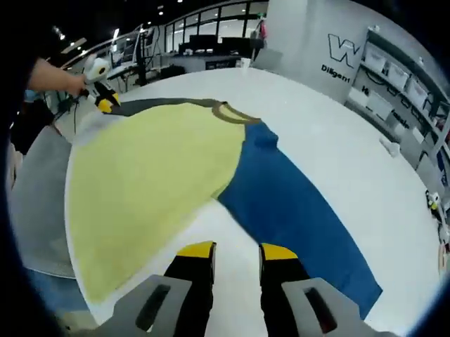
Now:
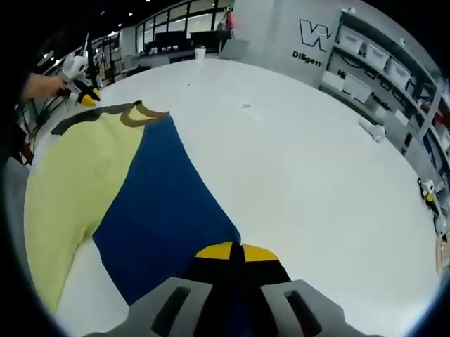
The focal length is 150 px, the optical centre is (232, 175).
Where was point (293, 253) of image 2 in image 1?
[350, 212]
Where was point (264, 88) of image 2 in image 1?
[312, 106]
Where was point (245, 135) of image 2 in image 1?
[314, 143]
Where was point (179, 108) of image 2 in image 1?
[262, 115]
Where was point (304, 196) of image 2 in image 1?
[351, 184]
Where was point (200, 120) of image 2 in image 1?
[282, 128]
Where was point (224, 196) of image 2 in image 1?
[314, 177]
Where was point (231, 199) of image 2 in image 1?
[318, 180]
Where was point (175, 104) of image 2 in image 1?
[256, 112]
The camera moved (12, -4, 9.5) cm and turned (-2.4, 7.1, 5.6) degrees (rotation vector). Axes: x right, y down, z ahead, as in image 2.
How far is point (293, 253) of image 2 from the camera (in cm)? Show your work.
In image 1: (350, 212)
Lens distortion: too large to triangulate
Depth by eye ≈ 12.1 cm
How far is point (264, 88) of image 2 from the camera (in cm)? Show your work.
In image 1: (312, 106)
Lens distortion: too large to triangulate
Depth by eye ≈ 40.1 cm
